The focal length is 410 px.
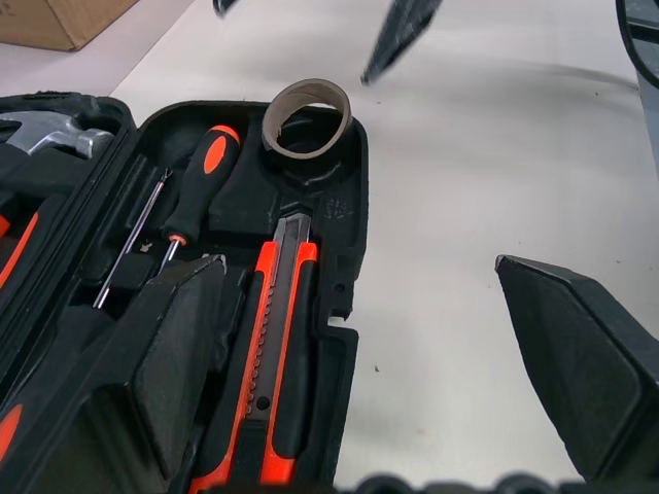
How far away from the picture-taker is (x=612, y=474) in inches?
2.54

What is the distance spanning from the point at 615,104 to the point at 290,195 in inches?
8.84

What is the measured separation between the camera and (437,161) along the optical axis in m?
0.24

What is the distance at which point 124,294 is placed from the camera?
18.3 centimetres

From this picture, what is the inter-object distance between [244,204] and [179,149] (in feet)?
0.22

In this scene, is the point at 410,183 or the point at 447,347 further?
the point at 410,183

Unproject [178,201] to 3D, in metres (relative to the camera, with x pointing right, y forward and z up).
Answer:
(-0.078, 0.210, 0.024)

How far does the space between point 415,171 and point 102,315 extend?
0.589ft

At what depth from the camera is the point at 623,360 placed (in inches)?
2.41

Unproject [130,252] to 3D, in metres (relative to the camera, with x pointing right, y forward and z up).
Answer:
(-0.097, 0.196, -0.002)

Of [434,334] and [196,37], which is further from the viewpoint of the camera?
[196,37]

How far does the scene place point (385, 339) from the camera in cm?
18.7

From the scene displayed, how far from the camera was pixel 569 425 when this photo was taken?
0.07m

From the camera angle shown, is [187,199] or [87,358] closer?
[87,358]

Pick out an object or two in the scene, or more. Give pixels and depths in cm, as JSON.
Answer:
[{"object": "orange-black utility knife", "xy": [279, 341], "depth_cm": 17.1}]

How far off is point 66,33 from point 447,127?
1.049ft

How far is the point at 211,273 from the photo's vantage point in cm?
9.5

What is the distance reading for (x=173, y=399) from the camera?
0.07 meters
